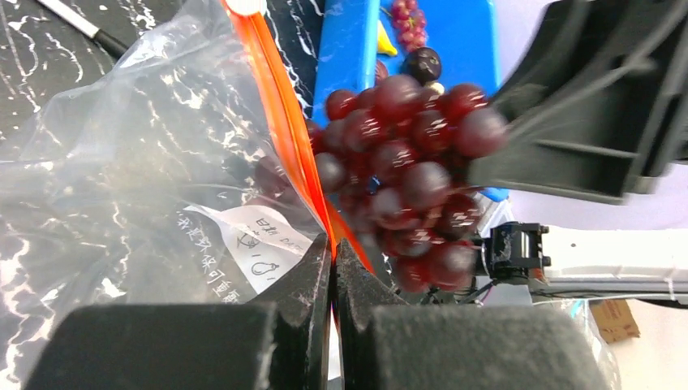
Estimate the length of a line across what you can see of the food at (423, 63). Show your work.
Actual span: about 6.1 cm
Edge pixels: (408, 54), (440, 75)
Span in pixels = sqrt((440 - 408)^2 + (75 - 54)^2) = 38 px
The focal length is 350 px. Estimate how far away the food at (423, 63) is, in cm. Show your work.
Depth = focal length * actual span / span in pixels = 350 * 6.1 / 38 = 56.2 cm
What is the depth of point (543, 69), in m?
0.19
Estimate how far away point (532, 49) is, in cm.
19.4
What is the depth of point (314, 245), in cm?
12.7
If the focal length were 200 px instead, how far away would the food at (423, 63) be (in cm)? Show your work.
Depth = focal length * actual span / span in pixels = 200 * 6.1 / 38 = 32.1 cm
